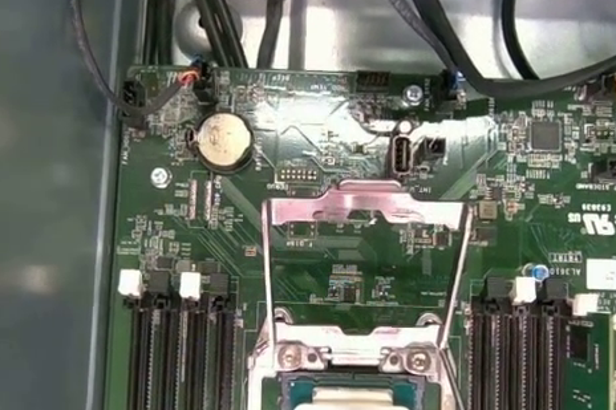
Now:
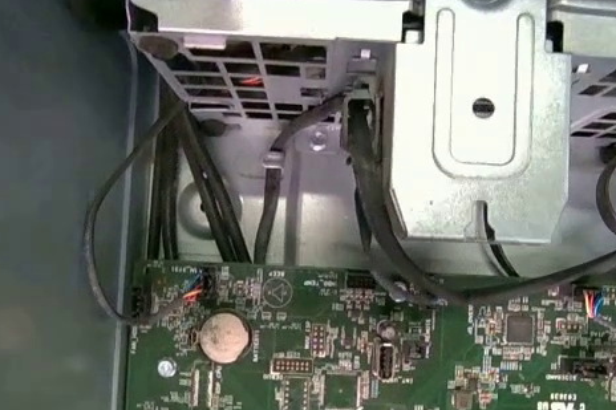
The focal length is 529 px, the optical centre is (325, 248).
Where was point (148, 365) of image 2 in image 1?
[140, 175]
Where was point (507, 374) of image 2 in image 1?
[534, 183]
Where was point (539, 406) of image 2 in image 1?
[570, 218]
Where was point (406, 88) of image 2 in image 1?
out of view
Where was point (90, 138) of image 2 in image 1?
out of view
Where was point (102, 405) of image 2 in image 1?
[89, 202]
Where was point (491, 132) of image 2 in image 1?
out of view
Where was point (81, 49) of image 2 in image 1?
out of view
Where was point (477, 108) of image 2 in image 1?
out of view
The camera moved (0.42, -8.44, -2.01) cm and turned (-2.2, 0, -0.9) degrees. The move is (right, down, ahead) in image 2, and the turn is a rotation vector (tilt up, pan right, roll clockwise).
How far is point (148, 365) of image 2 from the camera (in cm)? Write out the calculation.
Same point in image 1: (140, 175)
Lens distortion: small
With the camera's turn undone = (140, 175) rotated by (2.2, 0, 0.9) degrees = (140, 151)
Disparity in y = 151 - 365 = -214 px
Pixels from centre = 151 - 248 = -97 px
Depth = (focal length * move down - pixels from centre * move ahead) / disparity = (529 * (-8.44) - (-97) * (-2.01)) / (-214) = (-4464.76 - 194.97) / (-214) = -4659.73 / (-214) = 21.8 cm
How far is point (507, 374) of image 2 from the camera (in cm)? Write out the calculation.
Same point in image 1: (534, 183)
Lens distortion: small
With the camera's turn undone = (534, 183) rotated by (2.2, 0, 0.9) degrees = (536, 166)
Disparity in y = 166 - 374 = -208 px
Pixels from centre = 166 - 248 = -82 px
Depth = (focal length * move down - pixels from centre * move ahead) / disparity = (529 * (-8.44) - (-82) * (-2.01)) / (-208) = (-4464.76 - 164.82) / (-208) = -4629.58 / (-208) = 22.3 cm
